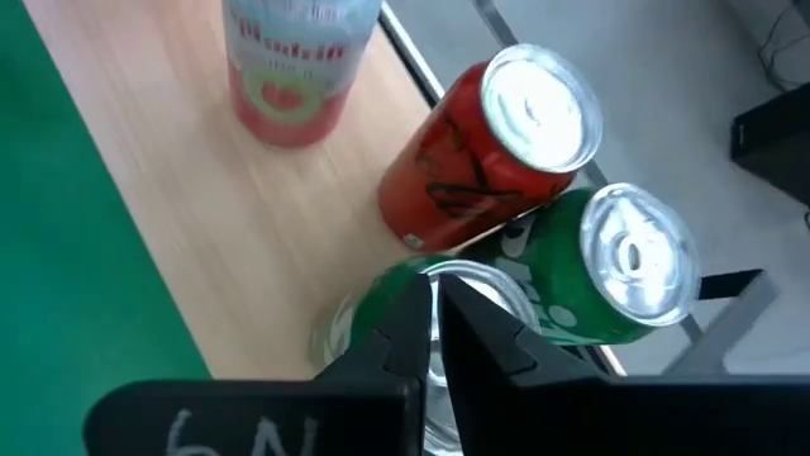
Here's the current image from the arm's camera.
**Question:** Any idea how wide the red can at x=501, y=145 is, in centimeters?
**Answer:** 6.0 centimeters

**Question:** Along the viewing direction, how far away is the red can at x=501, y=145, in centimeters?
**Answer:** 15.2 centimeters

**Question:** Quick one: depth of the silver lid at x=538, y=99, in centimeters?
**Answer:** 16.1 centimeters

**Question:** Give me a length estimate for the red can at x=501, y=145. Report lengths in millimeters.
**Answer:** 124 millimeters

